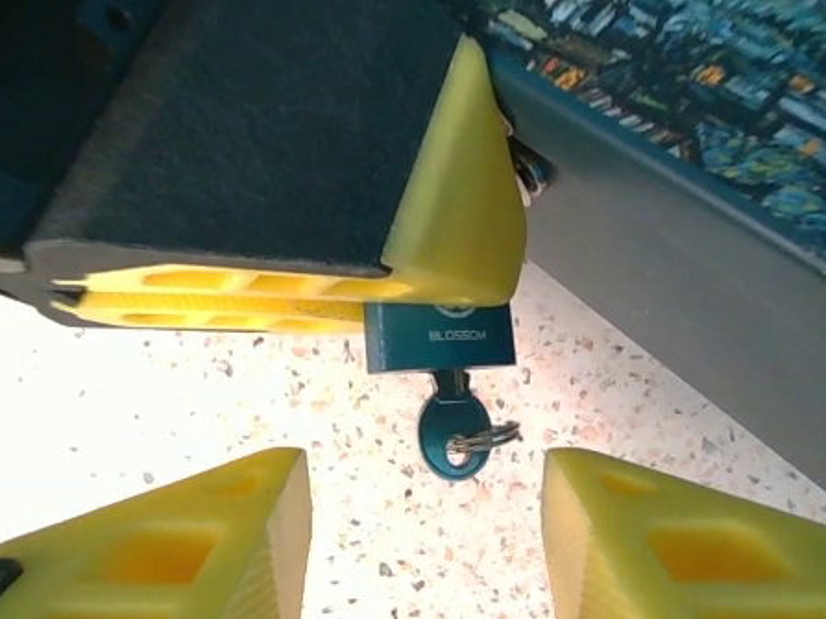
Q: Looking from the gripper camera, is the small dark padlock or the blue-and-yellow painted tin seen at (782, 41) the one farther from the fingertips?
A: blue-and-yellow painted tin
Q: The key stays put; if you carried the blue-and-yellow painted tin seen at (782, 41) there, would you move it right or left across the image?
A: left
Q: To reach the small dark padlock, which vertical direction in the picture must the key travel?
A: up
